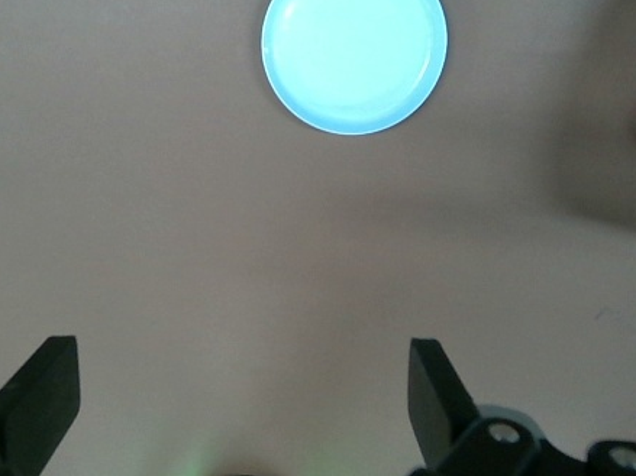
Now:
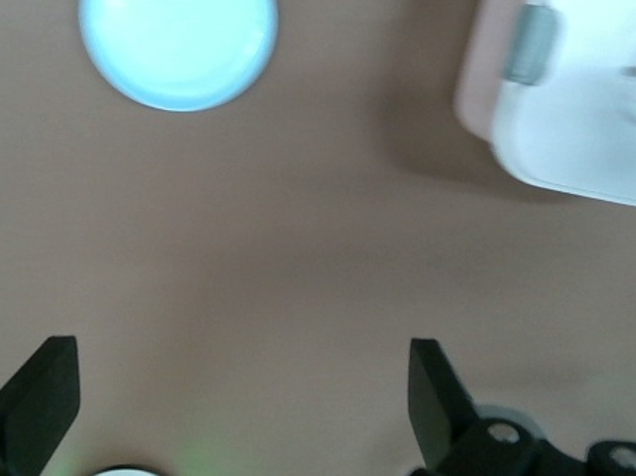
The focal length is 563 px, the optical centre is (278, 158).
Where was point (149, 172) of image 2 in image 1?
[306, 192]
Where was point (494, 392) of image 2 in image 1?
out of view
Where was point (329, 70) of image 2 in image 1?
[500, 101]
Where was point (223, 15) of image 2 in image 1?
[395, 41]
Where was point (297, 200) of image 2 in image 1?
[454, 234]
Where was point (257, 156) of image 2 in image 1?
[415, 185]
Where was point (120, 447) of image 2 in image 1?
[251, 459]
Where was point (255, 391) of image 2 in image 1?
[390, 426]
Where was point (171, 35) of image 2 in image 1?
[341, 59]
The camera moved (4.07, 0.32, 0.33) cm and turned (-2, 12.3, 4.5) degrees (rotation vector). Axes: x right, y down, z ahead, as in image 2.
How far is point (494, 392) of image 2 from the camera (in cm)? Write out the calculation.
In image 1: out of view, so can't triangulate
Depth ≈ 74.9 cm
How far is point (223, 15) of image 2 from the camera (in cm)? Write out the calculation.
In image 1: (395, 41)
Lens distortion: small
With the camera's turn undone = (395, 41) rotated by (2, -12.3, -4.5) degrees = (263, 19)
Parallax in x = 263 - 223 = 40 px
Pixels from centre = 263 - 278 = -15 px
Depth = (focal length · move right - pixels from centre · move ahead) / parallax = (563 · 4.07 - (-15) · 0.33) / 40 = (2291.41 - (-4.95)) / 40 = 2296.36 / 40 = 57.4 cm
